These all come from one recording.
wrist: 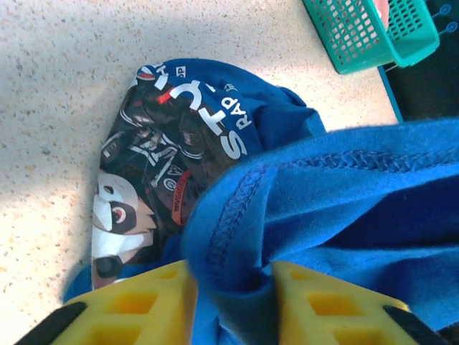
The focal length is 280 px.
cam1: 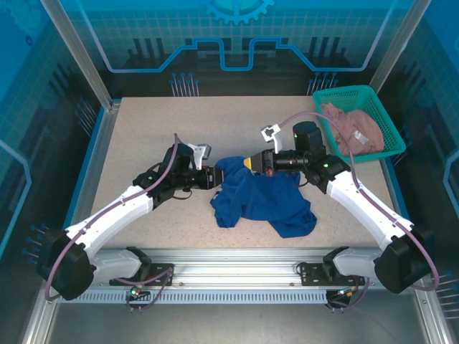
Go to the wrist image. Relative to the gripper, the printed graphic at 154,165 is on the left.
